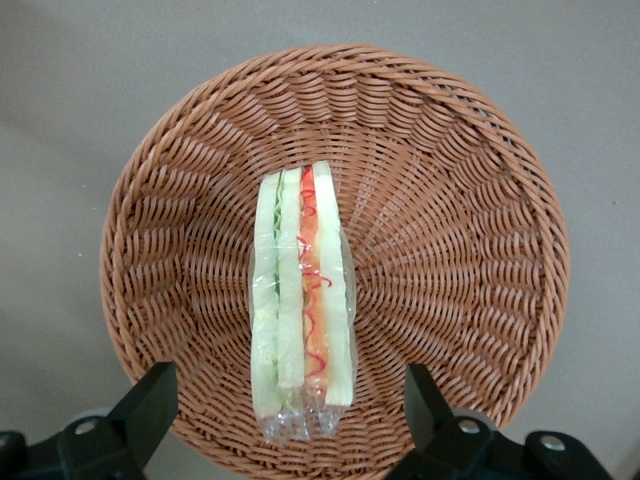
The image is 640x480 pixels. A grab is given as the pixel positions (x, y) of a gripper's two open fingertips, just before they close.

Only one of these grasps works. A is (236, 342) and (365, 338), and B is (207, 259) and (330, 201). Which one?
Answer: A

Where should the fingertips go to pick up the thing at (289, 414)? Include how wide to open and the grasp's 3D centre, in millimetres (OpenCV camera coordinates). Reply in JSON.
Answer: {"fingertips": [[219, 345], [384, 299]], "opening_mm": 90, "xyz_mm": [-12, 40, 200]}

